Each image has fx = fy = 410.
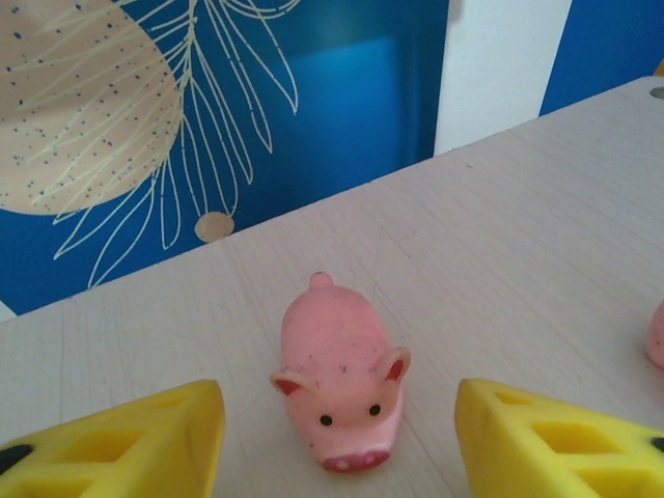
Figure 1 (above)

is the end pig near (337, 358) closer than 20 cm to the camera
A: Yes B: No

A

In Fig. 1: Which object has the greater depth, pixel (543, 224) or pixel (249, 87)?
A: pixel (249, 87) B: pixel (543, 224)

A

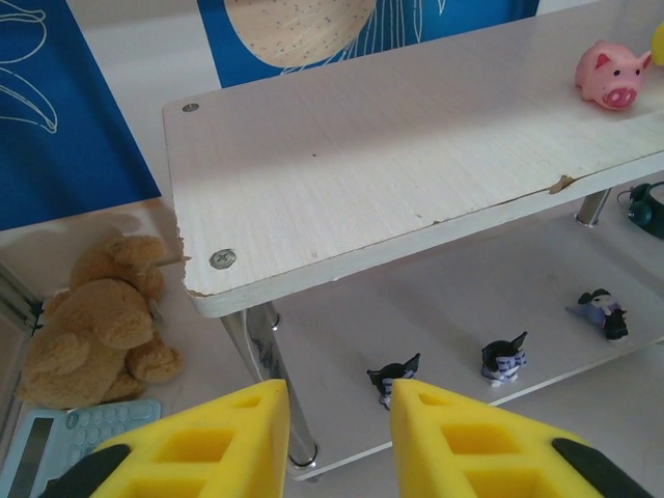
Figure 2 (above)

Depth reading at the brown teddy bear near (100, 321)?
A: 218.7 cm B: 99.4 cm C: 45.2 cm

C

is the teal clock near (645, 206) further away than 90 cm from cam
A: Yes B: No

B

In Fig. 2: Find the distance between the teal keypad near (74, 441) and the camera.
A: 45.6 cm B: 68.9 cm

A

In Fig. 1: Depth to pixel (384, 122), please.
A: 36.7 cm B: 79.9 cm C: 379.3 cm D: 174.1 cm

A

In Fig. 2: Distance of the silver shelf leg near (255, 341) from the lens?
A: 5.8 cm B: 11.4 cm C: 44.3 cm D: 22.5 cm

D

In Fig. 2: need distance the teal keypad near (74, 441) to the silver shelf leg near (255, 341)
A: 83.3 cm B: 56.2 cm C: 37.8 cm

C

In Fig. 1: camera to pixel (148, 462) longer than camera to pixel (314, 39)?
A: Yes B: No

B

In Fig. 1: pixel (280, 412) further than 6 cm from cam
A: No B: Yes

B

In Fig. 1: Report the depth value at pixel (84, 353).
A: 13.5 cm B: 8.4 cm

A

